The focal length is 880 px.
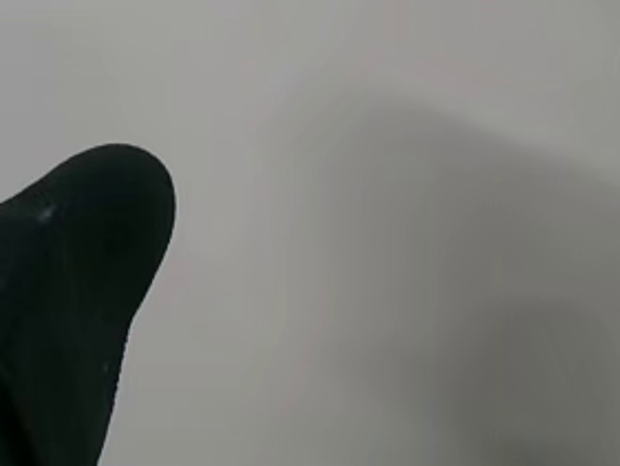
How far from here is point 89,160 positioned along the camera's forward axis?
96 mm

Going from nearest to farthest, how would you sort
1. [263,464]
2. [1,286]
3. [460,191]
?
[1,286]
[263,464]
[460,191]

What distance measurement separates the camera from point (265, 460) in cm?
11.9

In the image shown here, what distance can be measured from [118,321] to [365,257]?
0.167 ft

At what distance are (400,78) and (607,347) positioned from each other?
0.063m

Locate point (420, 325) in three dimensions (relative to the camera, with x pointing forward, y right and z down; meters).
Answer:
(0.128, 0.016, 0.013)

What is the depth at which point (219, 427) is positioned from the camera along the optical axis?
4.80 inches

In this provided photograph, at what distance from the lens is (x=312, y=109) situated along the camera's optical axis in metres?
0.156

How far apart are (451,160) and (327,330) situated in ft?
0.118

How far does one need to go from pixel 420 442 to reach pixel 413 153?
50 millimetres

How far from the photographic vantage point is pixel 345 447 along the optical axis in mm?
120

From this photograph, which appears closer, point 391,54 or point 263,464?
point 263,464

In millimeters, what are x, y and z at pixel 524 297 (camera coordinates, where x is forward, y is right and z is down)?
(126, 31, 9)

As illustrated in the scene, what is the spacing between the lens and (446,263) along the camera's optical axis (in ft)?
0.435

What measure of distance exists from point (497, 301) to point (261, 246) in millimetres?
38

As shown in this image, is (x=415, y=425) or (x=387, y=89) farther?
(x=387, y=89)

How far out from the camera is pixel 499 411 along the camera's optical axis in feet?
0.388

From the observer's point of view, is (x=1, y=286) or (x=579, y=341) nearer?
(x=1, y=286)

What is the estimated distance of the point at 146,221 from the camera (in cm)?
10.3

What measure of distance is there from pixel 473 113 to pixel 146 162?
0.216ft

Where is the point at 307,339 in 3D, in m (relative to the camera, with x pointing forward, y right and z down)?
(0.129, 0.000, 0.015)

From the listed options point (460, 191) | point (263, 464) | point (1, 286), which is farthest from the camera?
point (460, 191)

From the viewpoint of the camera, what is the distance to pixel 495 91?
0.149 metres
